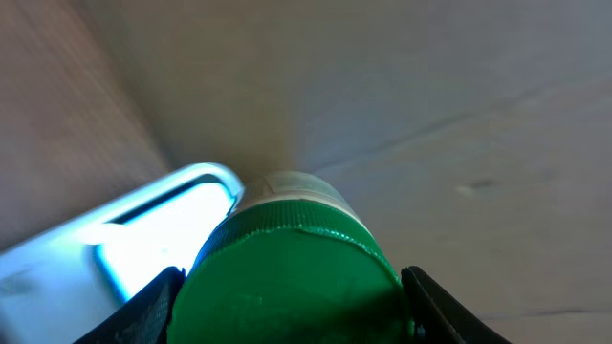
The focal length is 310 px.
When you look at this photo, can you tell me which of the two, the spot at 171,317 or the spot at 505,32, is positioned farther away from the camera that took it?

the spot at 505,32

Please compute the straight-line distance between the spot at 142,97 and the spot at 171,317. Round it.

about 0.25 meters

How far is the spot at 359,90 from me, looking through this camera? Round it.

about 0.21 meters

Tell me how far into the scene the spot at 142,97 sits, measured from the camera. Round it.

about 0.28 meters

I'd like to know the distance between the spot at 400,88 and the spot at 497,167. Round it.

about 0.08 meters

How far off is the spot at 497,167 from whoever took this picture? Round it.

about 0.19 meters

